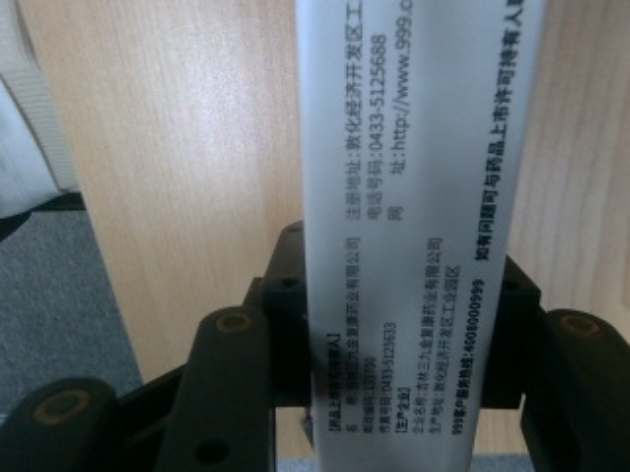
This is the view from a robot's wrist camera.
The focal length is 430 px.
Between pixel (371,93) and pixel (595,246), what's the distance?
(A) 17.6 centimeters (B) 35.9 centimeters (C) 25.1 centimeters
A
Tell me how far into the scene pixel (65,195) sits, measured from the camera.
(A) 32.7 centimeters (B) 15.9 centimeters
A
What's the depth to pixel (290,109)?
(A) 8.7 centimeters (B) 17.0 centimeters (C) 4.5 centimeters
B
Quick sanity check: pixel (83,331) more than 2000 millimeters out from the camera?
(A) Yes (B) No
B
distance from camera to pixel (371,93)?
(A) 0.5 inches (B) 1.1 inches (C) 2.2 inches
C
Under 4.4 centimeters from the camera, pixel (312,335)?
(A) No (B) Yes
A
